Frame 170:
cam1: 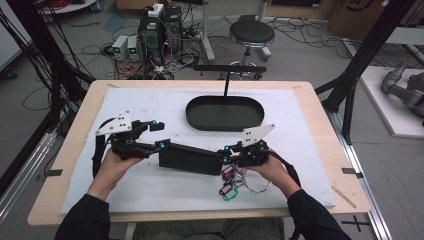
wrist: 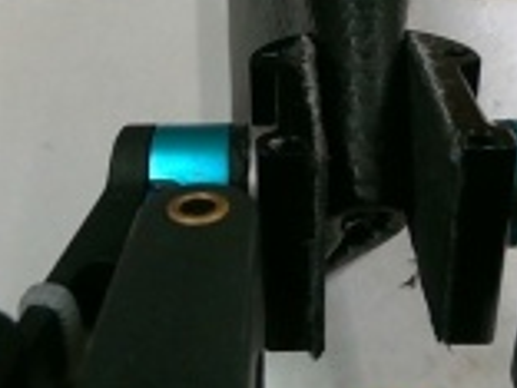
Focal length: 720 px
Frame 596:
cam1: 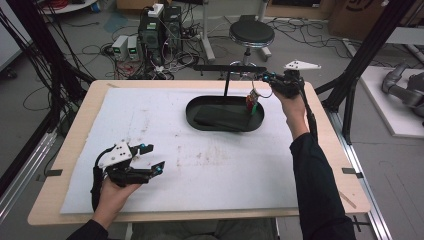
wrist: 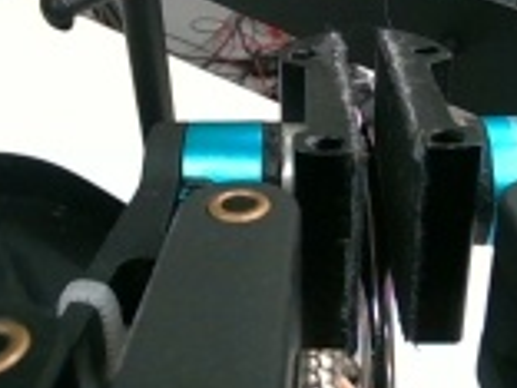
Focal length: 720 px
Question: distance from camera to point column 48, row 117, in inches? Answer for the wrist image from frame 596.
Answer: 16.5 inches

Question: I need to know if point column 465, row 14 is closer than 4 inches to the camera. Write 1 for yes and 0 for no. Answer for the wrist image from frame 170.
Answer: 0

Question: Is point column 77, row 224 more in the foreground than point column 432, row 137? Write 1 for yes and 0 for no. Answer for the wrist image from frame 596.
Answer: 0

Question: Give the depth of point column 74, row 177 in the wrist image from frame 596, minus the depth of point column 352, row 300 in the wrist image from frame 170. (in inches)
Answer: 6.0 inches

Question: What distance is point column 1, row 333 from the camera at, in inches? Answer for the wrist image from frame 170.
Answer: 2.5 inches

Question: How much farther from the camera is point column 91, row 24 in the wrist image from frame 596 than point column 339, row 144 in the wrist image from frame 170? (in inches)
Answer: 15.5 inches

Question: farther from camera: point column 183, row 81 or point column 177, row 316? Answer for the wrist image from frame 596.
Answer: point column 183, row 81

